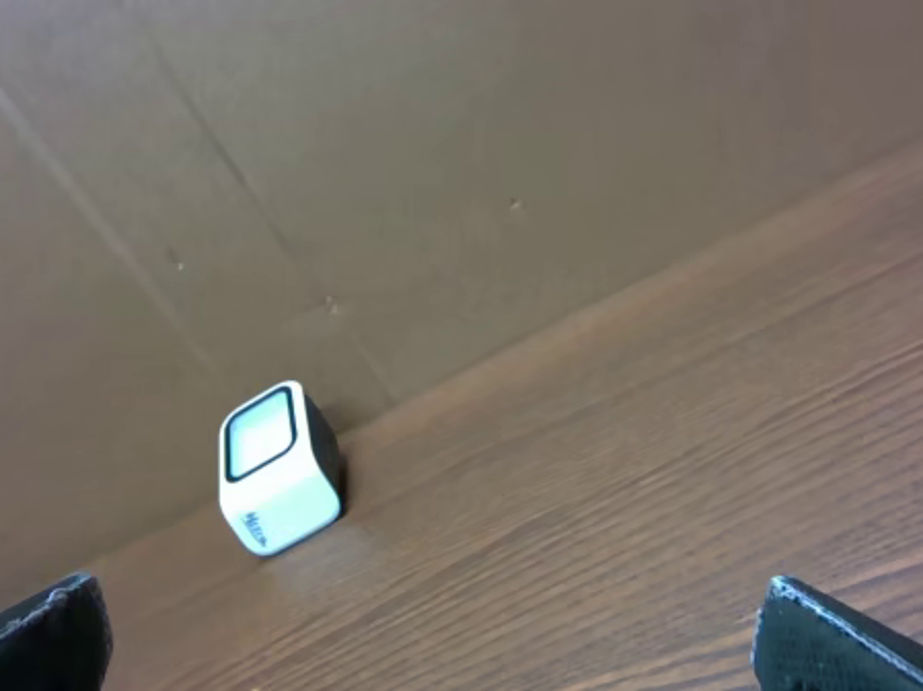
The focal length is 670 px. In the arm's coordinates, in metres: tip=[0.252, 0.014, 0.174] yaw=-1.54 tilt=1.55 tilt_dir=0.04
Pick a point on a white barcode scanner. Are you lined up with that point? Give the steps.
White barcode scanner: pixel (278, 486)
Spot straight below the gripper: below the image
Error right in the image ~ -0.226 m
Error up in the image ~ 0.360 m
Image right, in the arm's axes = (cos(yaw), sin(yaw)) = (cos(-1.54), sin(-1.54)) = (0.031, -1.000)
Image up, in the arm's axes = (-sin(yaw), cos(yaw)) = (1.000, 0.031)
Move = error right * image right + error up * image up = -0.226 * (0.031, -1.000) + 0.360 * (1.000, 0.031) = (0.353, 0.237) m
Goal = tip + move = (0.252, 0.014) + (0.353, 0.237) = (0.605, 0.251) m
Length of the move = sqrt(0.353**2 + 0.237**2) = 0.425 m
Lined up (within 0.02 m)? 0.425 >= 0.02, so no
